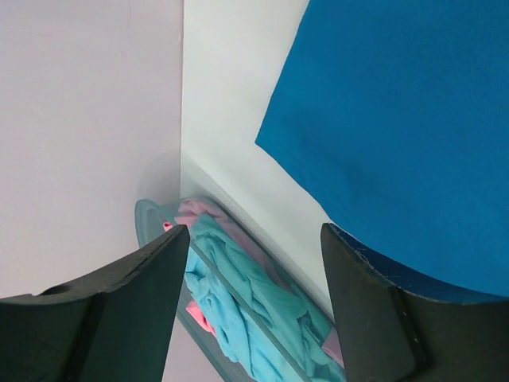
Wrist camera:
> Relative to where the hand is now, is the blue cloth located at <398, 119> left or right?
The blue cloth located at <398, 119>? right.
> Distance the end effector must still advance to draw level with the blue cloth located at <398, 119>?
About 0.064 m along the axis.
